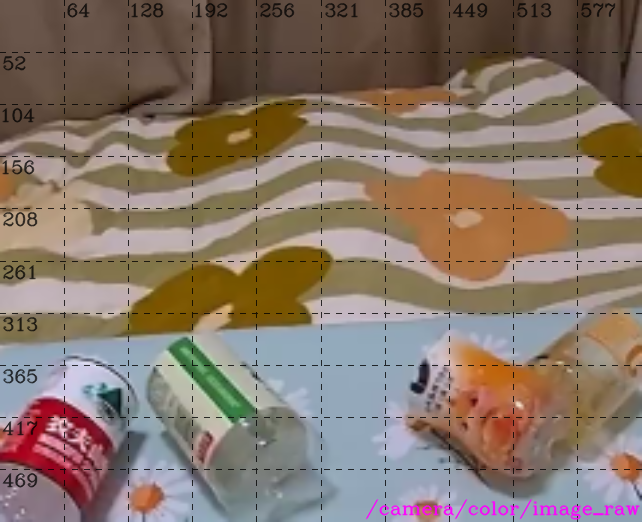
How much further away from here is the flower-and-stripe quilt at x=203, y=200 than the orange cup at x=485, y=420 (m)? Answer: ~0.741 m
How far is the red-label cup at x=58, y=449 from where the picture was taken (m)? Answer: ~0.343 m
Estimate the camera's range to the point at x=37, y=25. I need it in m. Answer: ~1.358 m
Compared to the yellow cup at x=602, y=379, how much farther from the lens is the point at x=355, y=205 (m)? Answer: ~0.574 m
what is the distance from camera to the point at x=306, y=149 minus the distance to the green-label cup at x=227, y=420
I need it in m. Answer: ~0.772 m
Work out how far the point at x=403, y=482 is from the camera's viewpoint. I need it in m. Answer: ~0.382 m
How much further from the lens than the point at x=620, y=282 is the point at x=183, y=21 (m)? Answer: ~0.496 m
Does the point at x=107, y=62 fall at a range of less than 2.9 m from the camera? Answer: yep
